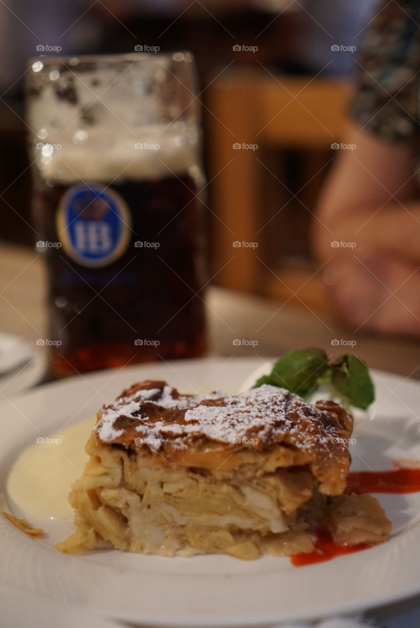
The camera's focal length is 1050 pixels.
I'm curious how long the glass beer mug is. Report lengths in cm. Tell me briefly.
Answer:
Tip to tip, the glass beer mug measures about 15 centimetres.
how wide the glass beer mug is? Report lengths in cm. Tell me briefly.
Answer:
The glass beer mug has a width of 8 centimetres.
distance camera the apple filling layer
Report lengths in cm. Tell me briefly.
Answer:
From the lens, the apple filling layer is about 38 centimetres away.
